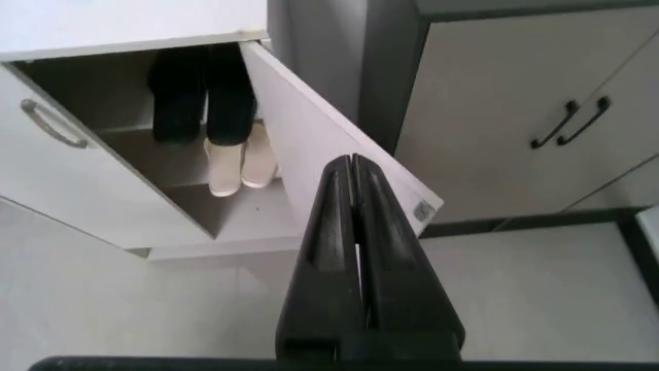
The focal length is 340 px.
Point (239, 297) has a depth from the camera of 109 centimeters.
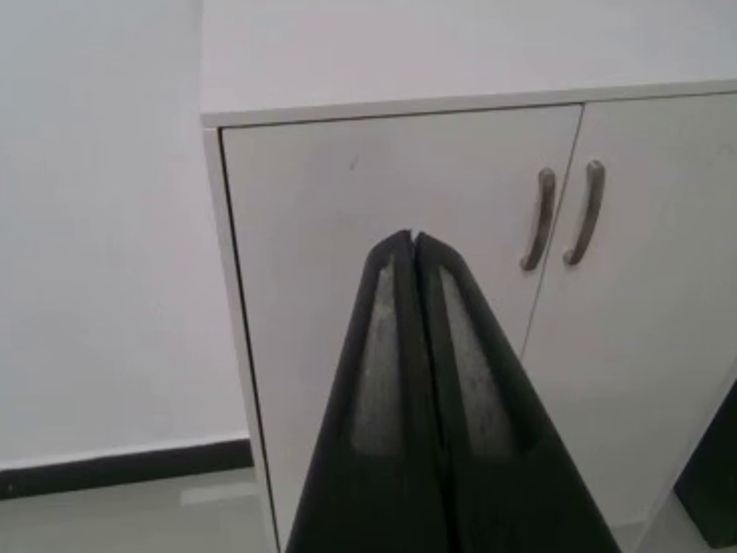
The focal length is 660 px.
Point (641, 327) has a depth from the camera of 67 centimeters.
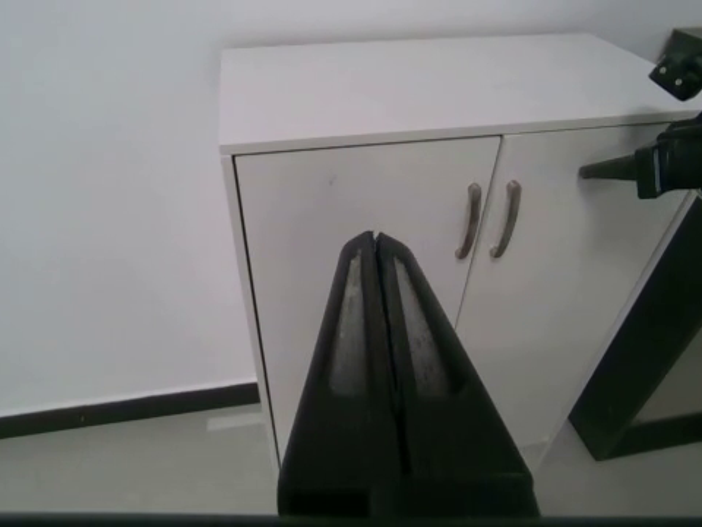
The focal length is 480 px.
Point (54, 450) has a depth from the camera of 105 centimeters.
